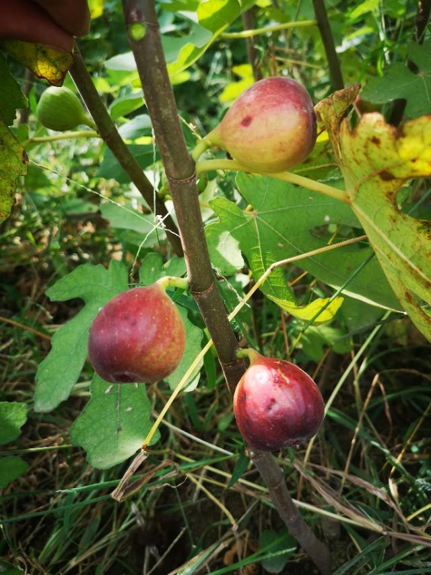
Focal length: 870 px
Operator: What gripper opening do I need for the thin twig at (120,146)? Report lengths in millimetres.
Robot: 9 mm
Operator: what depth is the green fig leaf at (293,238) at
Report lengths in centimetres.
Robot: 47.1 cm
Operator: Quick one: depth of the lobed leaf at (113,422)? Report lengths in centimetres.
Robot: 47.8 cm
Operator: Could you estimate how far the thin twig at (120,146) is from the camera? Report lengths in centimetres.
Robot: 48.8 cm
